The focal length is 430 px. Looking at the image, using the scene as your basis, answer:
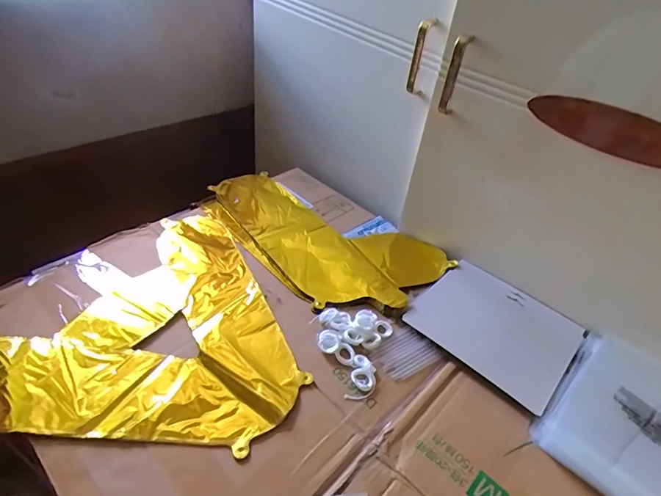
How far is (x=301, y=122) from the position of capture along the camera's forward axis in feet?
4.741

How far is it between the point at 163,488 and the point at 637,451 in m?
0.501

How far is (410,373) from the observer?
0.535 m

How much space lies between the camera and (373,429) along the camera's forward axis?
471 millimetres

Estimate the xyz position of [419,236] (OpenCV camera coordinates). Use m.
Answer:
(0.155, -0.020, 0.751)

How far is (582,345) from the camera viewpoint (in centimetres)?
58.4

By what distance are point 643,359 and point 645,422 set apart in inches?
4.15

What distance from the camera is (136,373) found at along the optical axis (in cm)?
47.8

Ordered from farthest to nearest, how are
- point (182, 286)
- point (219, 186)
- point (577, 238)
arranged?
point (219, 186)
point (577, 238)
point (182, 286)

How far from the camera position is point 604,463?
46.4cm

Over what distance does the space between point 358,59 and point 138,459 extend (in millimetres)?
1401

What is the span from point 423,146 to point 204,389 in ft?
1.531

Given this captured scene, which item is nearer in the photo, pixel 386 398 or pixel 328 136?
pixel 386 398

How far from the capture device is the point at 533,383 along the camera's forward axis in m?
0.530

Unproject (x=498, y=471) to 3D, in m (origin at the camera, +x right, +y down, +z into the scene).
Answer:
(0.177, 0.235, 0.452)

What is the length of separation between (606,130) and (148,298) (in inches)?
23.27

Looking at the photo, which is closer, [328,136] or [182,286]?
[182,286]

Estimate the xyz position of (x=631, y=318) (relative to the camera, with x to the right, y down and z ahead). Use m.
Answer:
(0.421, 0.098, 0.601)

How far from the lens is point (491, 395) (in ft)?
1.716

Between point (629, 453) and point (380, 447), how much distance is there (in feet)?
0.905

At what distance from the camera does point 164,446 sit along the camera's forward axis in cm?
43.3

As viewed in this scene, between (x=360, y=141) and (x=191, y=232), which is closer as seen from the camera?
(x=191, y=232)

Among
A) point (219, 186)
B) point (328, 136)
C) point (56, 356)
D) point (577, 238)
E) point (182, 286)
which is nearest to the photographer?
point (56, 356)
